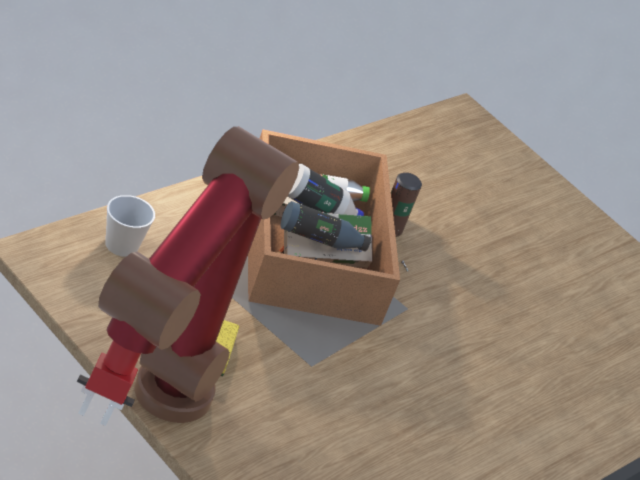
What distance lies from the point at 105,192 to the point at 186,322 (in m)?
2.18

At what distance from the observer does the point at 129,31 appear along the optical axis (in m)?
5.29

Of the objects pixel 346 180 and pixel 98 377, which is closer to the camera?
pixel 98 377

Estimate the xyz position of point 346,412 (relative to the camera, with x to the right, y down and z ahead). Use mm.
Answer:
(47, 307, 2982)

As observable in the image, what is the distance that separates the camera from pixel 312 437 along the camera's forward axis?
2912mm

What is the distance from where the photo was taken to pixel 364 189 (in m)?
3.36

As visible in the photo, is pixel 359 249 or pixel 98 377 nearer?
pixel 98 377

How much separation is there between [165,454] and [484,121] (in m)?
1.35

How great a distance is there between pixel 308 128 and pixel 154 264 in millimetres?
2700

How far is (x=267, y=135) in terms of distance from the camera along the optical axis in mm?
3333

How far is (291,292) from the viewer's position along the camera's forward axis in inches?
122.78

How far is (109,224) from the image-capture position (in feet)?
10.13

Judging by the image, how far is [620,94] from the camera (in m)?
5.84

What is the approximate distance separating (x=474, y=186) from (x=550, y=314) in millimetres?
391

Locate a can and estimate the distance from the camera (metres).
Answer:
(404, 199), 3.330 metres

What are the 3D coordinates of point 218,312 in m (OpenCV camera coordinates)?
(-0.166, 0.118, 2.736)

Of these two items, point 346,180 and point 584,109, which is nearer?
point 346,180

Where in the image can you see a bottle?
(322, 228)

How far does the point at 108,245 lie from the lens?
3.12 metres
